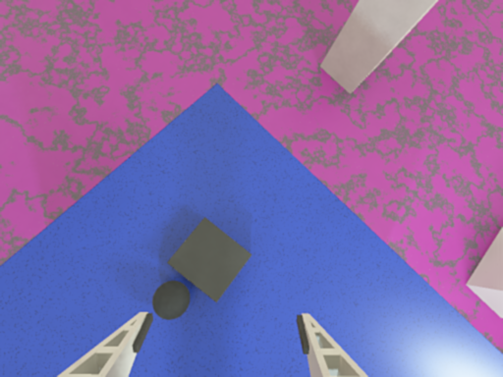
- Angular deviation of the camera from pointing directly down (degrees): 14
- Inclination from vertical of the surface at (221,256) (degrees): 90
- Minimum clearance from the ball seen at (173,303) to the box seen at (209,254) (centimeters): 0.8
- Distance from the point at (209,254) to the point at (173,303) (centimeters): 7.3
